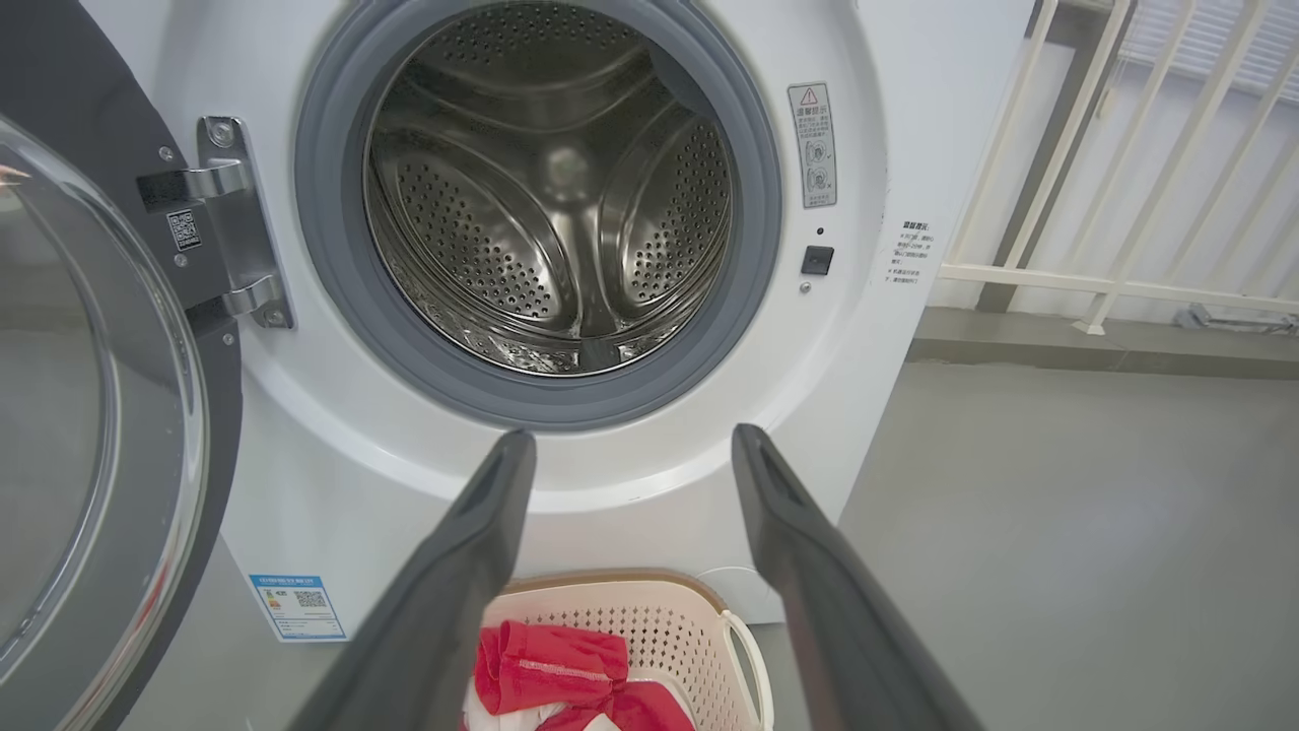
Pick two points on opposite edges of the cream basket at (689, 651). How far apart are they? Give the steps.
True size ≈ 23.6 cm
Opposite edges: (539, 578), (771, 691)
Size in the image = √((771 - 539)² + (691 - 578)²) = 258 px
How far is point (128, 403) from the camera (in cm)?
23.6
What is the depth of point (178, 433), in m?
0.221
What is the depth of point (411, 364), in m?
0.392
